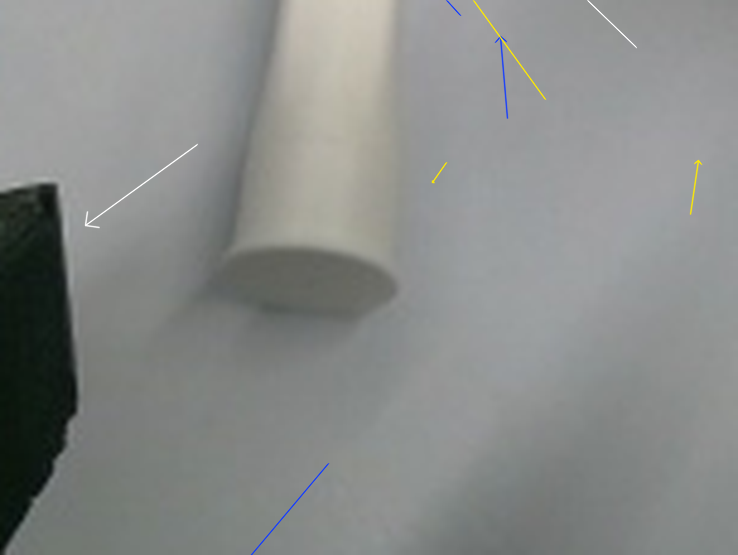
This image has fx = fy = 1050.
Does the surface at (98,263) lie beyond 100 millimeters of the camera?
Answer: yep
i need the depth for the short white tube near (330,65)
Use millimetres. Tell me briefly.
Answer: 162 millimeters or so.
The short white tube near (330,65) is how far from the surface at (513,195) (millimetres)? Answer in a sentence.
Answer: It's about 41 millimeters.
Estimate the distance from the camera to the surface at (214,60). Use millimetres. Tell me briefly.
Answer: Maybe 187 millimeters.
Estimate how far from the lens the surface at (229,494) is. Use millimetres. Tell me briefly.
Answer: 164 millimeters from the camera.
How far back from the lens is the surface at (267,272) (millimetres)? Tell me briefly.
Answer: 157 millimeters, roughly.
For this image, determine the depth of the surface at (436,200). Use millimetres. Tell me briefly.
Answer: 180 millimeters.
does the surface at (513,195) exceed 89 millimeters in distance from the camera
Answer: yep
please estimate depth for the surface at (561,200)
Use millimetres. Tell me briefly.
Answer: Approximately 181 millimeters.
